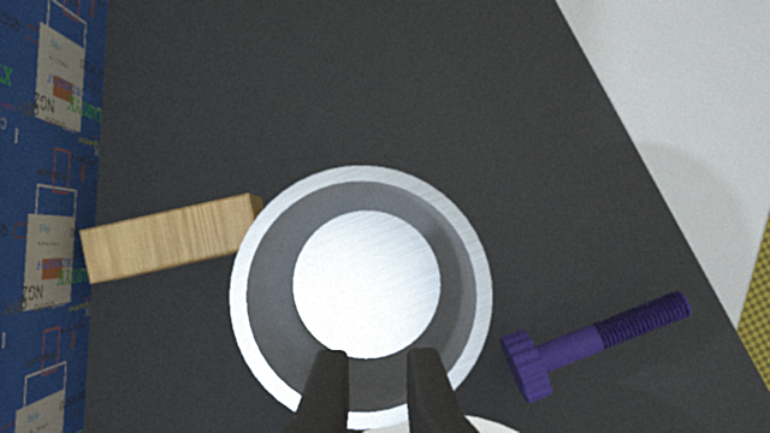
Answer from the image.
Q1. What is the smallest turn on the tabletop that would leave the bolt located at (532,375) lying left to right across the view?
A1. 21 degrees

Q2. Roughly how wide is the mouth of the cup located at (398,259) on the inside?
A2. 6.6cm

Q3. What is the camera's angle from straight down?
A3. 2 degrees

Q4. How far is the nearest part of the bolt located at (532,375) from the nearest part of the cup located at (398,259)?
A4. 1.7cm

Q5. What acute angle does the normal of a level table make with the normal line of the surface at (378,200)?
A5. 78 degrees

